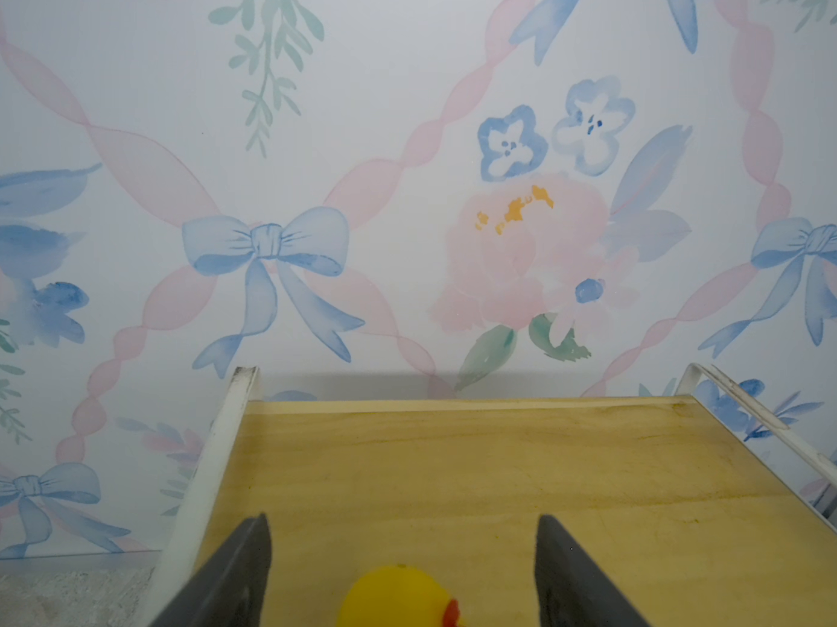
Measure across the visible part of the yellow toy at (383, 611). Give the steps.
Physical span: about 3.3 cm
Edge pixels: (340, 611), (458, 611)
Span in pixels = 458 - 340 = 118 px
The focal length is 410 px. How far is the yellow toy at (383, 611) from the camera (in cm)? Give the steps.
Depth = focal length * physical span / span in pixels = 410 * 3.3 / 118 = 11.5 cm
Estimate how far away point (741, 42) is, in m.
0.334
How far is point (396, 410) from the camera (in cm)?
23.8
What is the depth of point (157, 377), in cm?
40.3
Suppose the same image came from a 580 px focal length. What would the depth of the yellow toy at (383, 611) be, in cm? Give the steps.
Depth = focal length * physical span / span in pixels = 580 * 3.3 / 118 = 16.2 cm
